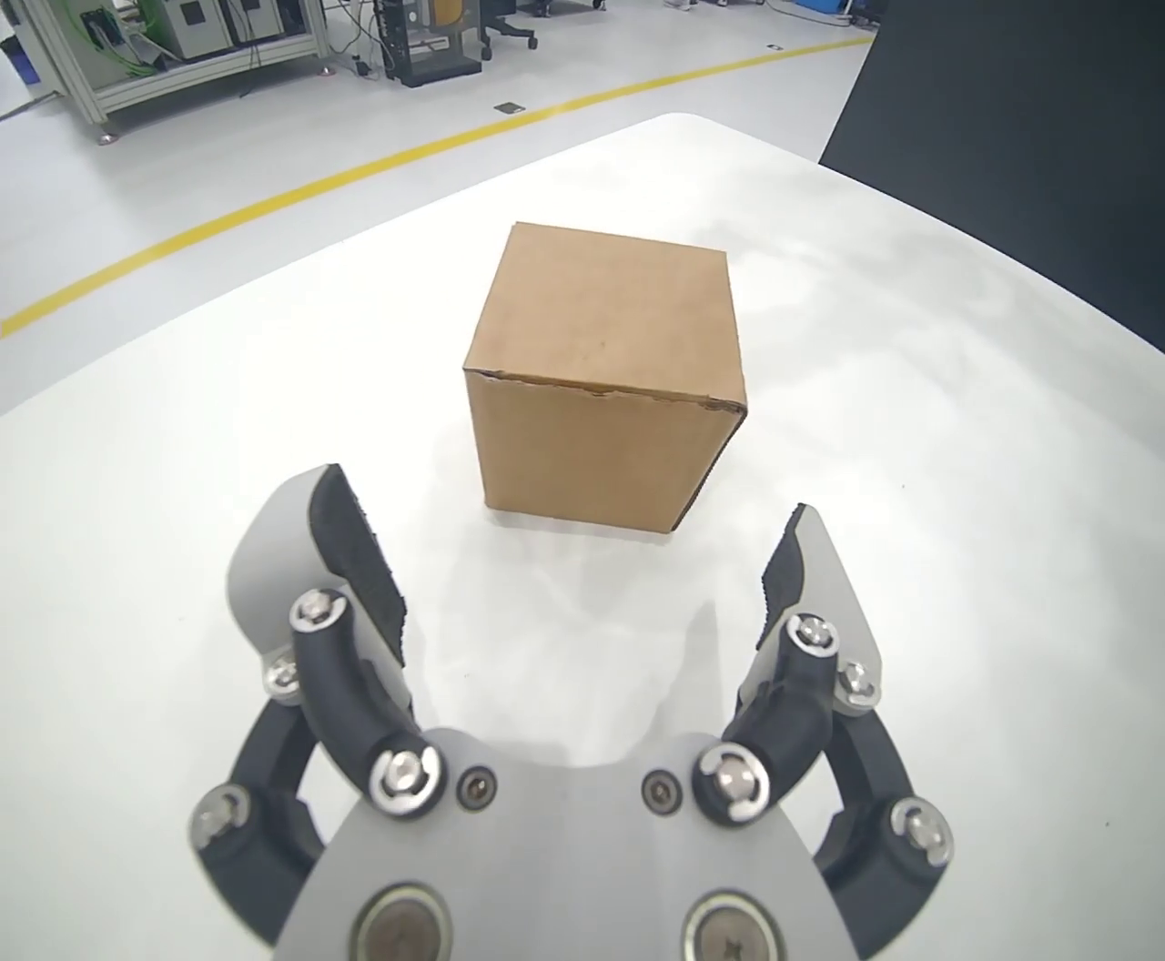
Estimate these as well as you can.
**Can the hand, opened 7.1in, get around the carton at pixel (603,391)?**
Yep.

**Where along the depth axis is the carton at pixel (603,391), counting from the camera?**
~12.5cm.

